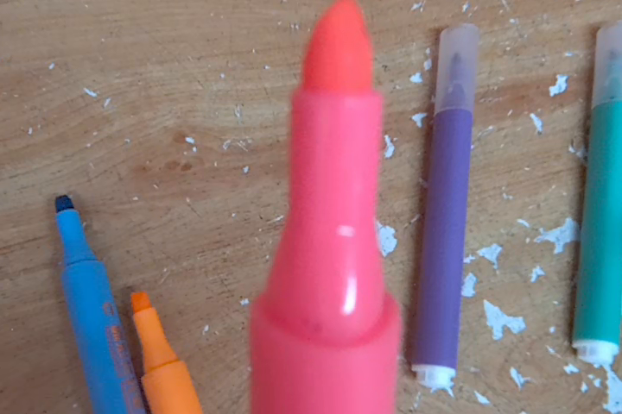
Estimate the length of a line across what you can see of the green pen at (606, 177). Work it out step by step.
Physical size ≈ 13.4 cm
Opposite edges: (594, 364), (616, 23)
Size in the image = √((616 − 594)² + (364 − 23)²) = 342 px
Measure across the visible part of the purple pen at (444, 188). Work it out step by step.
Physical size ≈ 13.4 cm
Opposite edges: (431, 389), (456, 26)
Size in the image = √((456 − 431)² + (389 − 26)²) = 364 px
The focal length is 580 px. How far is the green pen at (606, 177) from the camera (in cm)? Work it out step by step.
Distance from the camera = focal length × physical size / size in the image = 580 × 13.4 / 342 = 22.7 cm
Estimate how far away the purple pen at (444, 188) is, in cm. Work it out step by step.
Distance from the camera = focal length × physical size / size in the image = 580 × 13.4 / 364 = 21.4 cm
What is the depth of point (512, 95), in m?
0.243
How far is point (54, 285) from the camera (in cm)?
20.6
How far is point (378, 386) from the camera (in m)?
0.056
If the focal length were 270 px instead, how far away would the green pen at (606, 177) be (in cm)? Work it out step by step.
Distance from the camera = focal length × physical size / size in the image = 270 × 13.4 / 342 = 10.6 cm
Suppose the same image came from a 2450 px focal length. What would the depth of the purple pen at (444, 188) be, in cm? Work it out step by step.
Distance from the camera = focal length × physical size / size in the image = 2450 × 13.4 / 364 = 90.2 cm
